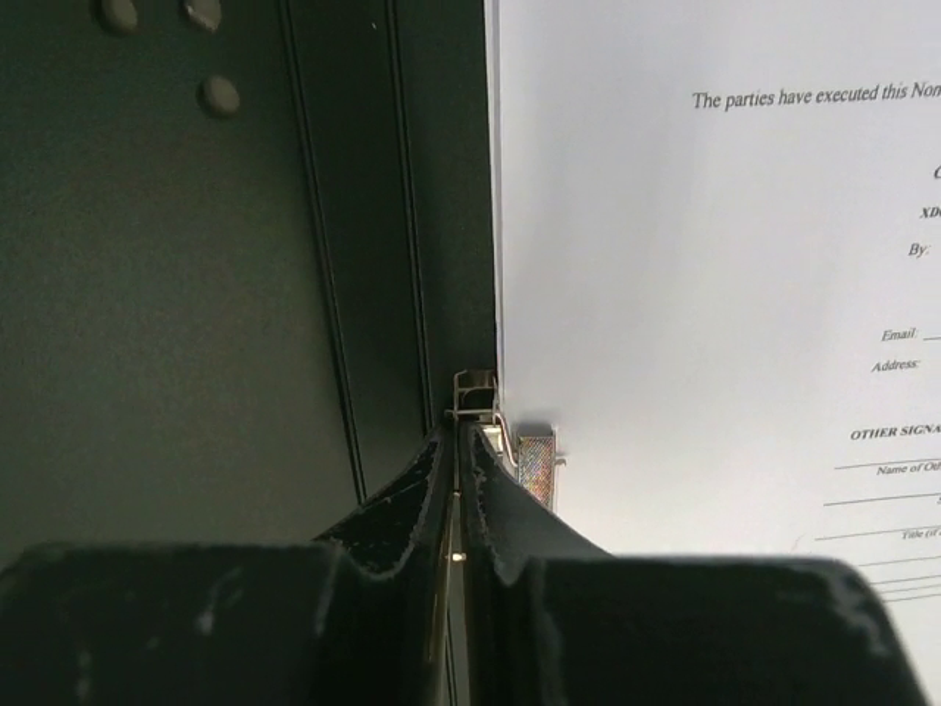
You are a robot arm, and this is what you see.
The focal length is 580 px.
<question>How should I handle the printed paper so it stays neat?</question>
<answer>Hold it flat by the edges, without creasing it.</answer>
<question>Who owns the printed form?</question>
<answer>The photo can't tell me who owns it.</answer>
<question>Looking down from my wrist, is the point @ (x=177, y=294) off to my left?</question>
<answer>Yes</answer>
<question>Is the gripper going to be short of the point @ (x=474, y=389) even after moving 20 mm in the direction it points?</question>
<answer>No</answer>
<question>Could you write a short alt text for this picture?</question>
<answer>Dark gripper jaws close around a small metal object beside a white printed form on a dark surface.</answer>
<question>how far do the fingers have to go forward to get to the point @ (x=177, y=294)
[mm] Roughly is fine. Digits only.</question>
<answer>14</answer>
